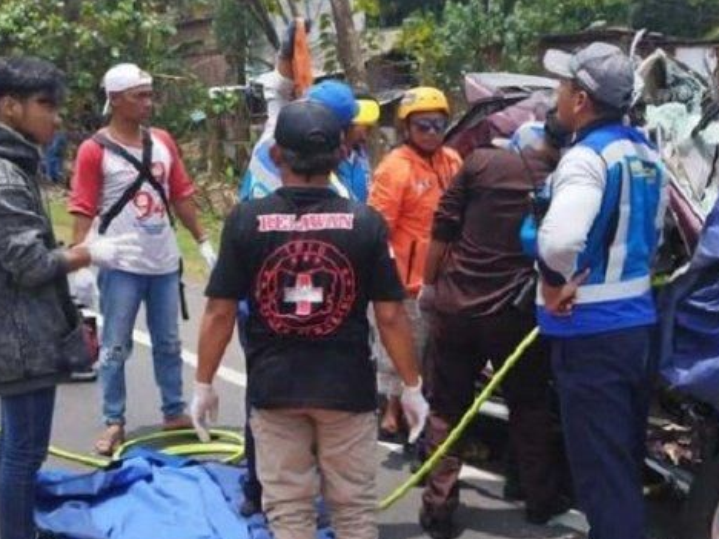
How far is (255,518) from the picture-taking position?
472 centimetres

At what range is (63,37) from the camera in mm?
20066

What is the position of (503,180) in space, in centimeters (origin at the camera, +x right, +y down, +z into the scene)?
(59, -37, 489)

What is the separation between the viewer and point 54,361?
408cm

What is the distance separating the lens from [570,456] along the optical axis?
4.22m

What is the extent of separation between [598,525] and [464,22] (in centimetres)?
2221

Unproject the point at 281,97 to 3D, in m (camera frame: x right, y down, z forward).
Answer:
(-0.34, -0.76, 5.24)

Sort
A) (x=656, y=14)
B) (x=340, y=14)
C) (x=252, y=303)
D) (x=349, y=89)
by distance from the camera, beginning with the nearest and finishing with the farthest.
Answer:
(x=252, y=303) < (x=349, y=89) < (x=340, y=14) < (x=656, y=14)

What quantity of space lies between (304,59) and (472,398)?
1680 mm

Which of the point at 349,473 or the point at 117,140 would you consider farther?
the point at 117,140

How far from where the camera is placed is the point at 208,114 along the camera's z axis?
64.4 ft

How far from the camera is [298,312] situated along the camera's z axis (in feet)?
12.1

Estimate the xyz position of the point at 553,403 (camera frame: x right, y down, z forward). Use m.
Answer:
(0.84, 0.58, 5.14)

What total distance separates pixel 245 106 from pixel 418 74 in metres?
3.27

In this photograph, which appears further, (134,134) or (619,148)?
(134,134)

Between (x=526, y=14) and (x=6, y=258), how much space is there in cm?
2637

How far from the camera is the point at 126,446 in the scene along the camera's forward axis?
19.7 feet

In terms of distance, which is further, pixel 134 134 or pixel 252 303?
pixel 134 134

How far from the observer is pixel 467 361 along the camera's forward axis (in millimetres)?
5090

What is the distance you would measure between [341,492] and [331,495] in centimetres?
5

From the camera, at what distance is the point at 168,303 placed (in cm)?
608

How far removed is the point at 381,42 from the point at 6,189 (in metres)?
21.1

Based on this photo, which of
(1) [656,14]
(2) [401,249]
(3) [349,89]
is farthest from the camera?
(1) [656,14]
